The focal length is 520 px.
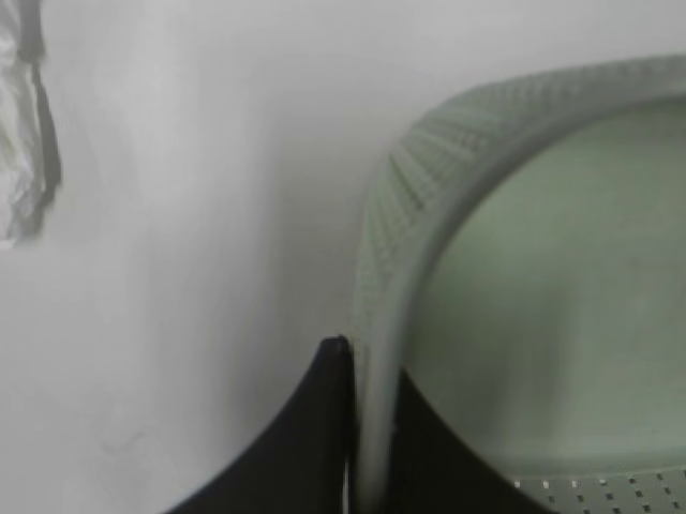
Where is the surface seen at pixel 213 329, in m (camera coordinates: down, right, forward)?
(0.035, -0.053, 0.212)

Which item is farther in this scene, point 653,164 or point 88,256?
point 88,256

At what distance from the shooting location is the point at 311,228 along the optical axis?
8.08 inches

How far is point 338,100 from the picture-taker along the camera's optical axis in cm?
19.4

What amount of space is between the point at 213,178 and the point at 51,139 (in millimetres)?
56

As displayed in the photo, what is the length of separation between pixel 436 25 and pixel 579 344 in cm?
12.3

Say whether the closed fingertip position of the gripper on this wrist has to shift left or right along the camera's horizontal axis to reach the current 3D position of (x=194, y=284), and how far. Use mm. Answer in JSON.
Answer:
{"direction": "left", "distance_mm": 62}

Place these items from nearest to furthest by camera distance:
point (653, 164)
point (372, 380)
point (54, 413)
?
point (372, 380)
point (653, 164)
point (54, 413)

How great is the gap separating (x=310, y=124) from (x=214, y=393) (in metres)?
0.117

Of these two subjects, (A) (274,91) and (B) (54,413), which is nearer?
(A) (274,91)

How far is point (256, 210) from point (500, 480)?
0.490 feet

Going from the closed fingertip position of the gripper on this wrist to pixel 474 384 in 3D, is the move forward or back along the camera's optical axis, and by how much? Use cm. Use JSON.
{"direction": "forward", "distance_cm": 5.8}

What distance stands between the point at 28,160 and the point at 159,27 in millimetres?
62

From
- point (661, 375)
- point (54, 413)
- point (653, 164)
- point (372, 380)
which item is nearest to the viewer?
point (372, 380)

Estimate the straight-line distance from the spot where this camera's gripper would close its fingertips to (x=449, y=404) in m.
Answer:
0.070

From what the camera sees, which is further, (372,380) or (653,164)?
(653,164)

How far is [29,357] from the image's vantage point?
8.15 inches

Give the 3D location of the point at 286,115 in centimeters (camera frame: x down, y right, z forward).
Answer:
(-4.7, -2.2, 19.3)

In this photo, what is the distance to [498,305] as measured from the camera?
0.171 m

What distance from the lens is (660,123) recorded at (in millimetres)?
158

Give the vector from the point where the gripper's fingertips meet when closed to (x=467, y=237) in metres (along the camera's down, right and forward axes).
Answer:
(-0.034, 0.036, 0.043)

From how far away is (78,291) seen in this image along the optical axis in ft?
0.663

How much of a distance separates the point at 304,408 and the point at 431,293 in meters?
0.087

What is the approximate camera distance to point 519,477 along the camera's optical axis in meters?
0.187

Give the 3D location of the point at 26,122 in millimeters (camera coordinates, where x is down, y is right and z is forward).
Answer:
(-39, -104, 173)

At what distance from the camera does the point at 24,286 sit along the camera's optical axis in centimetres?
19.9

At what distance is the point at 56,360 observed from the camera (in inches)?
8.21
